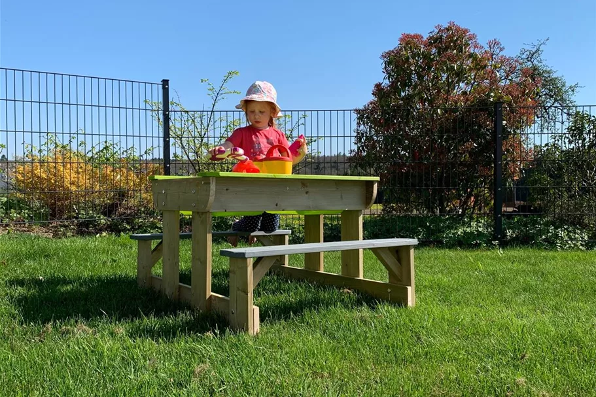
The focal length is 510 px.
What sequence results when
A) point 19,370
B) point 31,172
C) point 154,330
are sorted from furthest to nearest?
point 31,172 > point 154,330 > point 19,370

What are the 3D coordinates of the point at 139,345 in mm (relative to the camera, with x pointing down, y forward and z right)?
(695, 2426, -747)

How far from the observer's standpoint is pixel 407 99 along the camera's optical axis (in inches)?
311

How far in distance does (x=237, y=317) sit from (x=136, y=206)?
209 inches

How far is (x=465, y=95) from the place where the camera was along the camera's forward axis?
310 inches

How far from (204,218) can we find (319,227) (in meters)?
1.57

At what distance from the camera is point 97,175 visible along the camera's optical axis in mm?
7348

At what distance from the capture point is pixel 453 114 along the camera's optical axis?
7.28 m

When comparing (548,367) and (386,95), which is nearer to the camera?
(548,367)

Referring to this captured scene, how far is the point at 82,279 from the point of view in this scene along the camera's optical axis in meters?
4.00

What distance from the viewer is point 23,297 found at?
11.1 ft

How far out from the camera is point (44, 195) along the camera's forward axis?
7.29m

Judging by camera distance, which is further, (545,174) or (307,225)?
(545,174)

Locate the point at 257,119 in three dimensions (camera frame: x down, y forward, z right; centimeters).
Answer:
(-60, 389, -31)

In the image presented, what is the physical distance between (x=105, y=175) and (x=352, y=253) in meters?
4.74

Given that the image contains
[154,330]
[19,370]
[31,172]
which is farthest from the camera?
[31,172]

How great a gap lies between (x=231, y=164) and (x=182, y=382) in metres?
5.36

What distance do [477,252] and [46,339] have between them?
4947 millimetres

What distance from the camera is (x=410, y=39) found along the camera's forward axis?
26.3 ft

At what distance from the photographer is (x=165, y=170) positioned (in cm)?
718

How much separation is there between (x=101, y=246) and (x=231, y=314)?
3330 millimetres

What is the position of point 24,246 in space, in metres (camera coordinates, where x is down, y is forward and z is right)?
(0.49, 5.22, -2.78)

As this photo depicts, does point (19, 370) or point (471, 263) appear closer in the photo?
point (19, 370)
